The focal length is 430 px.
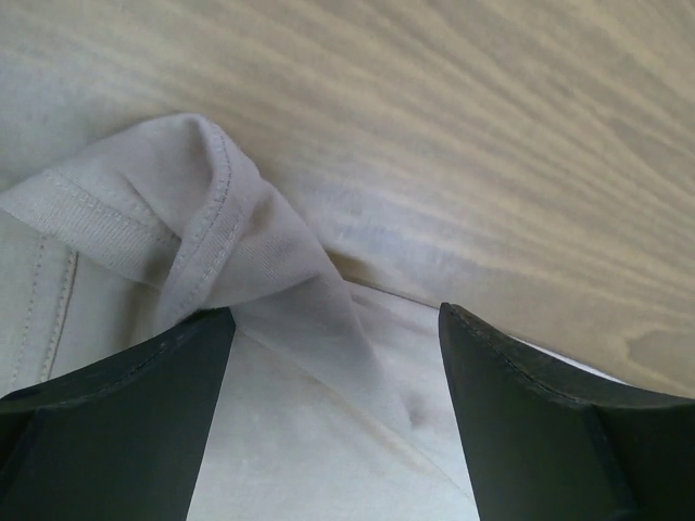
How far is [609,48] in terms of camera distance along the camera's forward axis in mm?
187

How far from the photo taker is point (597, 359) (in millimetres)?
234

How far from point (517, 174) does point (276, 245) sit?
0.11m

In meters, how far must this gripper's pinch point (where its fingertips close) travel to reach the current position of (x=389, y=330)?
0.04

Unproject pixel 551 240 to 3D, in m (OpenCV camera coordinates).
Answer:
(0.095, -0.012, 0.201)

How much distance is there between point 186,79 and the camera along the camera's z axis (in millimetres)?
132

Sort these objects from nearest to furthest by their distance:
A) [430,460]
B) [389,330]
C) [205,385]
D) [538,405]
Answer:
[538,405] < [205,385] < [389,330] < [430,460]

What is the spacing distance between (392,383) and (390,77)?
0.12 meters

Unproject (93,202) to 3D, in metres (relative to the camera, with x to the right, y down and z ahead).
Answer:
(-0.075, -0.019, 0.122)

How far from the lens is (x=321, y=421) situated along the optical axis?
17.8cm

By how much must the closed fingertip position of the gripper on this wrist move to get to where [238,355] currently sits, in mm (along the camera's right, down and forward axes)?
(-36, 17, 8)

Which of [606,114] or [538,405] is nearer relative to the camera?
[538,405]

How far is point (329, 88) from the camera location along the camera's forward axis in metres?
0.15

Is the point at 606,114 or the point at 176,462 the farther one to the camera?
the point at 606,114

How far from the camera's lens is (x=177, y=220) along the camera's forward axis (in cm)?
12.8

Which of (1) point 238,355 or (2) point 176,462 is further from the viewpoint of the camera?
(1) point 238,355

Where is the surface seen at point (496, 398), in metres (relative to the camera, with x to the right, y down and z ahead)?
(0.032, 0.029, 0.091)

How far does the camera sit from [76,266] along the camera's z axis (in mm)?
131

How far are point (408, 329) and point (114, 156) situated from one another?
12.5 centimetres

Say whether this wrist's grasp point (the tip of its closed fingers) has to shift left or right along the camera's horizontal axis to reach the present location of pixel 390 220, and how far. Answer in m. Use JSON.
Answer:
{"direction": "right", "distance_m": 0.022}

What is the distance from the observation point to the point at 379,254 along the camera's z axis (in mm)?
169

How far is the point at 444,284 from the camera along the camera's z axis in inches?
7.26

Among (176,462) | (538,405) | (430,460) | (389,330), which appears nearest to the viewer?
(538,405)

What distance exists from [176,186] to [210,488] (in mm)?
120

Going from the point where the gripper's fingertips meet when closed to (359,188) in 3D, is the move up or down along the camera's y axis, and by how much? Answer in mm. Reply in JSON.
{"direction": "up", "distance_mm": 46}

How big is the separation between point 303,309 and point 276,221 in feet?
0.11

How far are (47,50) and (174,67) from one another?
0.03 metres
